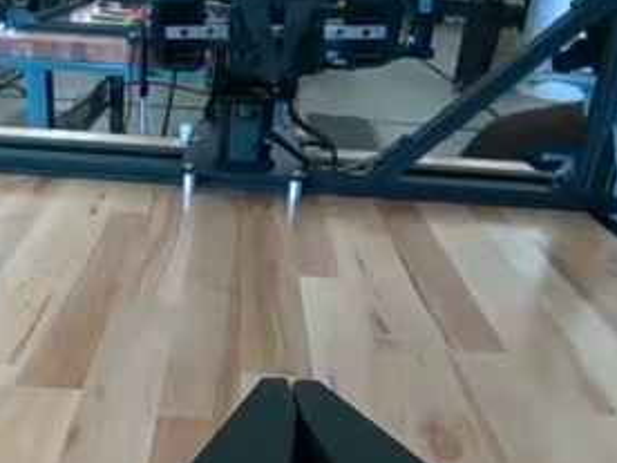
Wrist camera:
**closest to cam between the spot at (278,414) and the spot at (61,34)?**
the spot at (278,414)

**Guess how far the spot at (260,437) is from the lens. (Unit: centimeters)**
8 cm

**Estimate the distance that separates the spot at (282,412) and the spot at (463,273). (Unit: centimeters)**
53 cm

